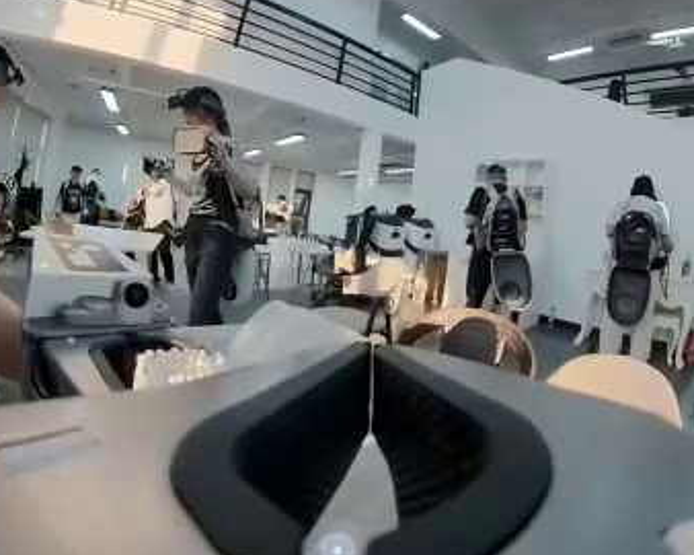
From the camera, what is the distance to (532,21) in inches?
178.09

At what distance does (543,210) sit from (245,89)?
3624 mm

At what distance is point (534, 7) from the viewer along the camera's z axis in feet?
13.396

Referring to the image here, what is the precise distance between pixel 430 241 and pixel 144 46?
4.081m

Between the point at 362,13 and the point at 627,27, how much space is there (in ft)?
19.154

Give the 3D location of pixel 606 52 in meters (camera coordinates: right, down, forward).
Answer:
(5.937, -4.733, 4.353)

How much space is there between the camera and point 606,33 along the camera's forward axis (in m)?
3.998

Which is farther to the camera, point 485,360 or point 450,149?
point 450,149

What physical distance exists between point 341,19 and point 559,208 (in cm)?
403.2

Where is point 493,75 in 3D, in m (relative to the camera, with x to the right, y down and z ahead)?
(1.907, -2.538, 3.149)

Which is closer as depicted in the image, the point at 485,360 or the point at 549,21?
the point at 485,360

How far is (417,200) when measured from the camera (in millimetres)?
4488

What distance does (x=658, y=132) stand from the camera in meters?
1.884

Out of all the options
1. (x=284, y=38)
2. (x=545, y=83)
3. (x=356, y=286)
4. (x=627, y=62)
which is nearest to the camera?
(x=356, y=286)

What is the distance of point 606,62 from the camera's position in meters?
4.639

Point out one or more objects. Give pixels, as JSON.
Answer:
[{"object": "lid", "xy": [282, 327]}]

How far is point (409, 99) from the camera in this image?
4.435 m

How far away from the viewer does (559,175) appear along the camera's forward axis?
2747 millimetres
